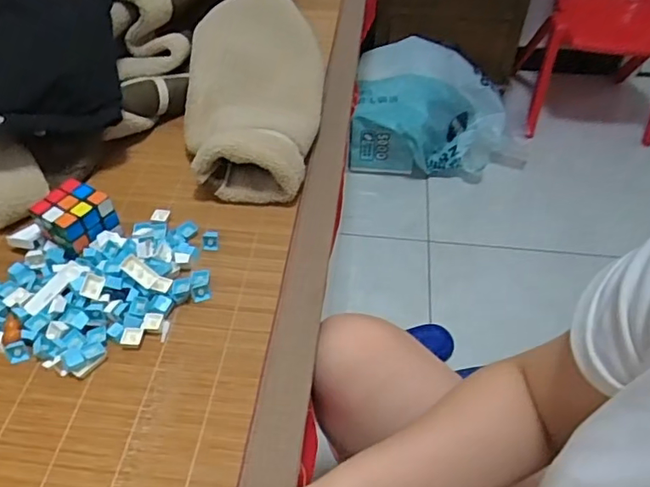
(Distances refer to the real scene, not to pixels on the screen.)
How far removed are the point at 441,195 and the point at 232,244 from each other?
868mm

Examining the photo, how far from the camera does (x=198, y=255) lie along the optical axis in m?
0.591

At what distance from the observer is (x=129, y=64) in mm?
743

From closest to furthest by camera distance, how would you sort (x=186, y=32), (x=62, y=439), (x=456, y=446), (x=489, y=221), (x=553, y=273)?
(x=456, y=446)
(x=62, y=439)
(x=186, y=32)
(x=553, y=273)
(x=489, y=221)

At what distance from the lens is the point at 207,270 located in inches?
22.98

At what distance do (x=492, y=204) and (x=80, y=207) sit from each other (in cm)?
104.2

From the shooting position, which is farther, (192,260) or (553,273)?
(553,273)

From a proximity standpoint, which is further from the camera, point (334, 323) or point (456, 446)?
point (334, 323)

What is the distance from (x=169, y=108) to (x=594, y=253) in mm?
991

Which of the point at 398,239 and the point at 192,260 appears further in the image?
the point at 398,239

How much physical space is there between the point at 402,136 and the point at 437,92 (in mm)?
189

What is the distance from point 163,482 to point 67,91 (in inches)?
17.99

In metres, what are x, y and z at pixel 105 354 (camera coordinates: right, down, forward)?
(-0.208, 0.105, 0.512)

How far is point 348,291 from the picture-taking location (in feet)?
3.665

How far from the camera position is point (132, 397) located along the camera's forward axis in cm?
48.7

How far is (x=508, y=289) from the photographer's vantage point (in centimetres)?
115.7

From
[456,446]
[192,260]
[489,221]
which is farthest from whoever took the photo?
[489,221]

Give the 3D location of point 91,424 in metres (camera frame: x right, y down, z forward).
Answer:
(-0.202, 0.157, 0.467)

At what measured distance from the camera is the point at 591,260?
122.2 centimetres

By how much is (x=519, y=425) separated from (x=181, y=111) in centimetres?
61.5

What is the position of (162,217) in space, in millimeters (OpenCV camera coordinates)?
(-189, -30, 630)

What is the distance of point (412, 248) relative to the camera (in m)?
1.241

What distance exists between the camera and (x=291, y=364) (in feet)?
1.674
